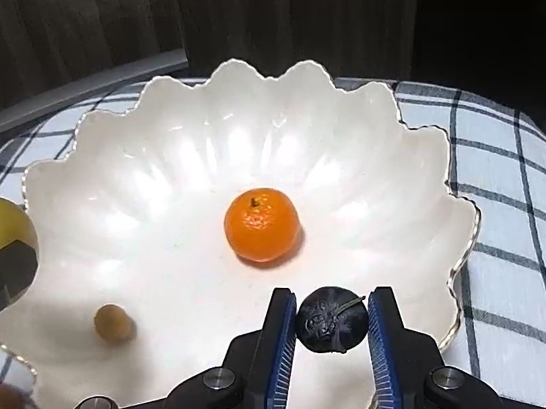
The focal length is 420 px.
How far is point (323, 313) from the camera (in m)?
0.113
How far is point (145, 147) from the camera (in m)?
0.301
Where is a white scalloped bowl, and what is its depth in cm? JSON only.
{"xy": [128, 214], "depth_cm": 28.4}
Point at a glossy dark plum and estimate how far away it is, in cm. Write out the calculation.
Position in the image: (330, 321)
Edge pixels: (332, 286), (332, 352)
Apparent span = 352 − 286 = 66 px
Physical span ≈ 1.9 cm
Distance = focal length × physical span / apparent span = 420 × 1.9 / 66 = 12.1 cm
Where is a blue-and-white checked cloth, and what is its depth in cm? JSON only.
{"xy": [544, 288], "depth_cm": 23.6}
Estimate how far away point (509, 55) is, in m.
0.514
